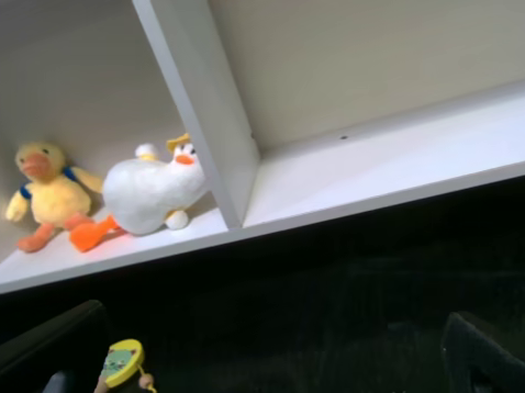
Tapping the yellow duck plush at 58,199 on its left side as the camera sees it: will that move the yellow duck plush at 58,199 away from the white goose plush at 152,190? Answer in JSON.

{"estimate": "no"}

Working rightmost-first in the camera view, which should be grasped before the other, the yellow duck plush at 58,199 or the white goose plush at 152,190? Answer in JSON.

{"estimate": "the white goose plush"}

